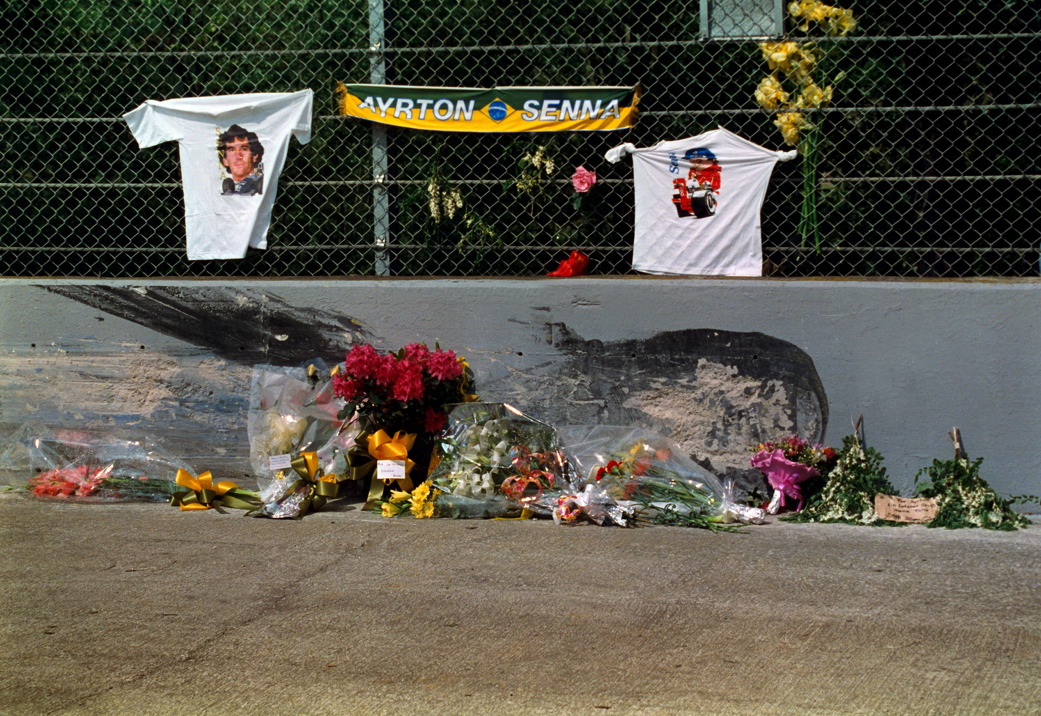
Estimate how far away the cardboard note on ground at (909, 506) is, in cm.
962.5
